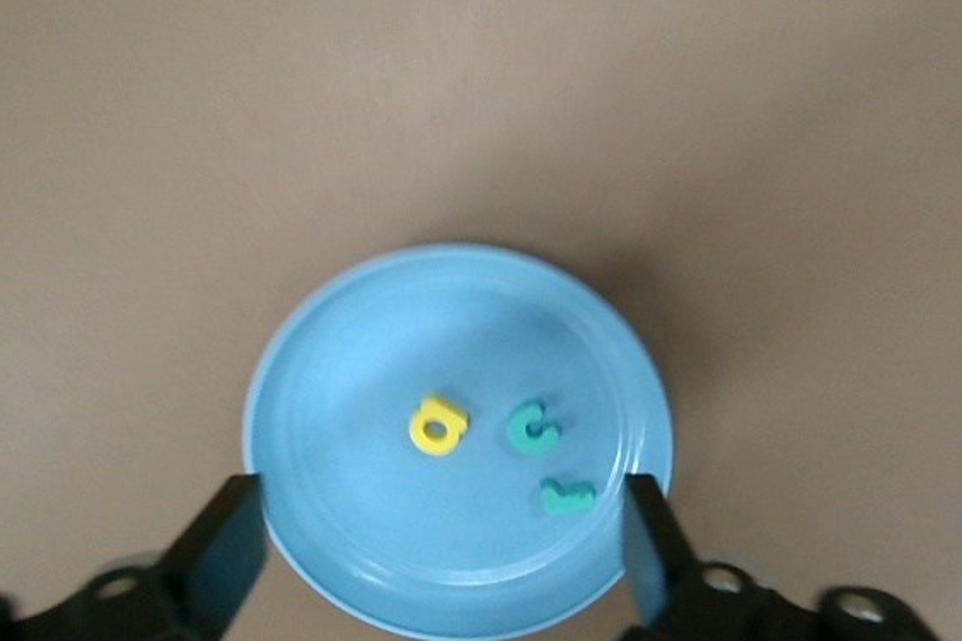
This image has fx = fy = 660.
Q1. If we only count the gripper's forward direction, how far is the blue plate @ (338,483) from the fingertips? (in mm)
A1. Something like 154 mm.

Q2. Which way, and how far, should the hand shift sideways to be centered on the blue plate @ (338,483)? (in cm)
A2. Roughly 6.3 cm left for the blue plate @ (338,483).

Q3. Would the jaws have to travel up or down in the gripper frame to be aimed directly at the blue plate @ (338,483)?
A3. In gripper coordinates, the vertical direction toward the blue plate @ (338,483) is down.

